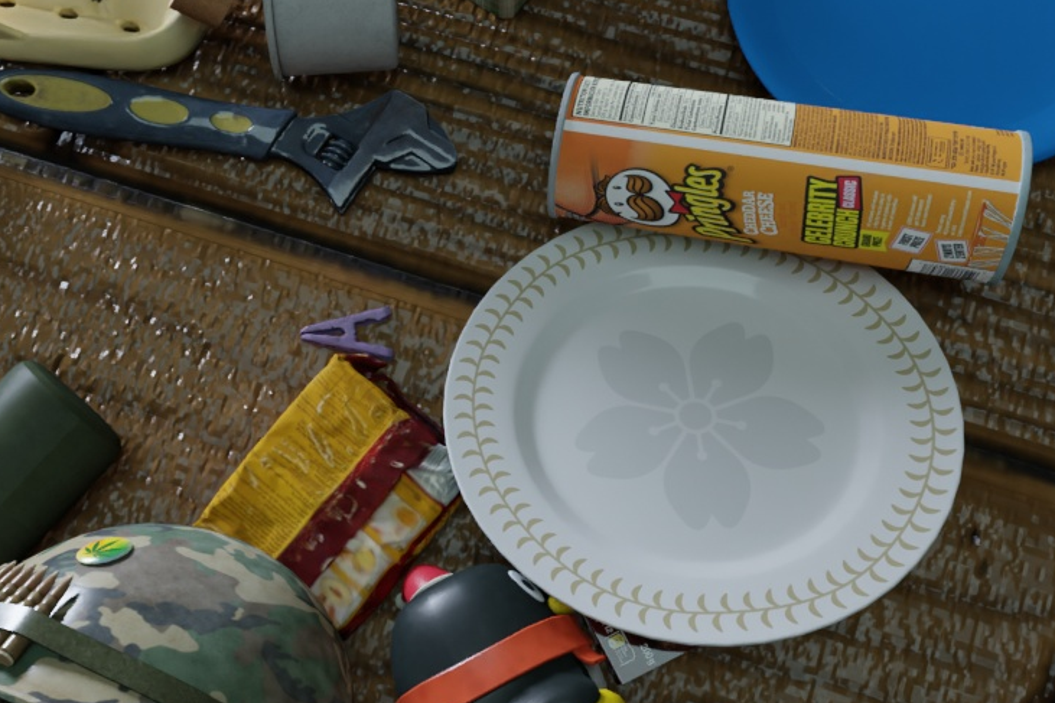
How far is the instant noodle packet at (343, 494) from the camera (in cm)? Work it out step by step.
Edge pixels: (372, 358), (236, 538)
Physical size across the view ≈ 11.3 cm
Size in the image = √((372 - 236)² + (538 - 358)²) = 226 px
Focal length ≈ 1320 px
Distance = focal length × physical size / size in the image = 1320 × 11.3 / 226 = 66.0 cm
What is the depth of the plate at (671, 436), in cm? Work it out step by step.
Edge pixels: (442, 426), (963, 426)
Physical size across the view ≈ 25.4 cm
Size in the image = 963 - 442 = 521 px
Distance = focal length × physical size / size in the image = 1320 × 25.4 / 521 = 64.4 cm
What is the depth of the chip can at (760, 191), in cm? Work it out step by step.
Edge pixels: (552, 142), (1025, 212)
Physical size across the view ≈ 23.7 cm
Size in the image = √((1025 - 552)² + (212 - 142)²) = 478 px
Distance = focal length × physical size / size in the image = 1320 × 23.7 / 478 = 65.4 cm
